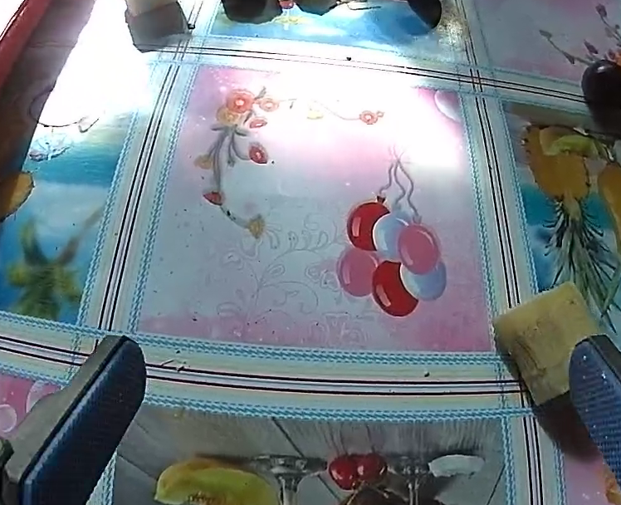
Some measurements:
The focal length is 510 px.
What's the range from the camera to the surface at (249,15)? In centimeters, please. approx. 24.3 cm
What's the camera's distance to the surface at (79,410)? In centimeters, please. approx. 8.7 cm
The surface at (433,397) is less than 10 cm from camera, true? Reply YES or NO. NO
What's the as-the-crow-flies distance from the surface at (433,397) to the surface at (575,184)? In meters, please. approx. 0.122 m
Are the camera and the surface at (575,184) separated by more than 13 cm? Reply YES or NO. YES
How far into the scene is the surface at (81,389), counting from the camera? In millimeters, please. approx. 91 mm
